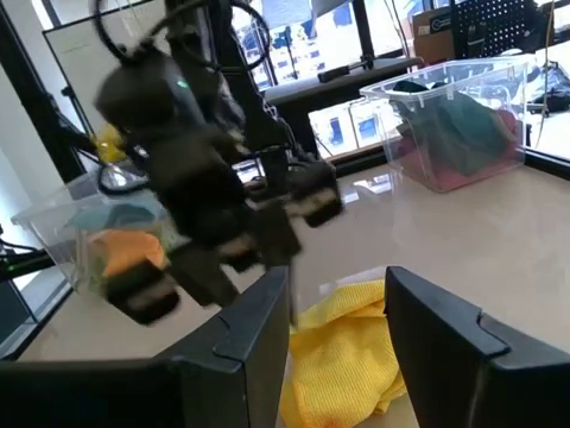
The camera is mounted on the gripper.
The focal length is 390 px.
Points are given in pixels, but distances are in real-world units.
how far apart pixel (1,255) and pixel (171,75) About 0.740m.
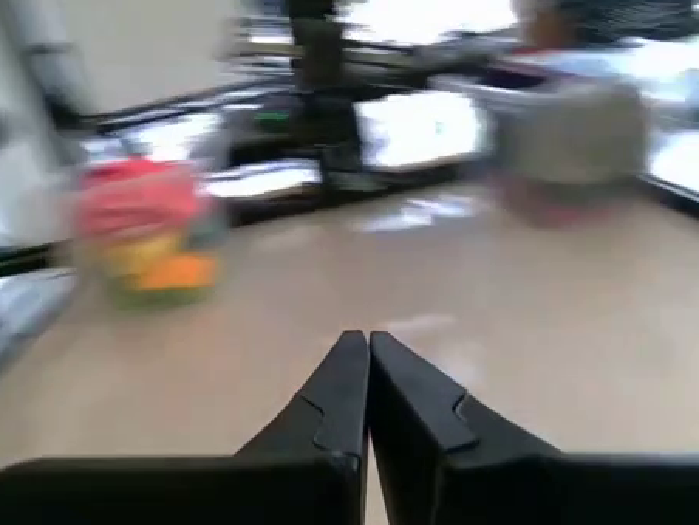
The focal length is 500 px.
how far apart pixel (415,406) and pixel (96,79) About 3.865m.
